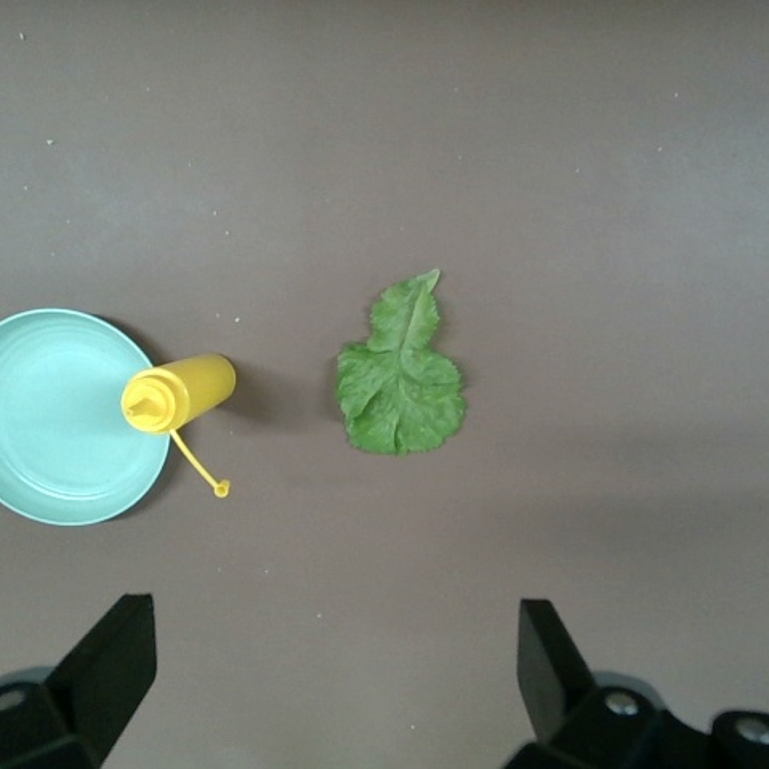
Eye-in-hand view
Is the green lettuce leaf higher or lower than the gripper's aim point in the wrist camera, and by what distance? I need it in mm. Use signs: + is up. +23
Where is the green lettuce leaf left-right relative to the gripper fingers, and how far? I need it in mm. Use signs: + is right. +31
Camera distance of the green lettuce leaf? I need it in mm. 555
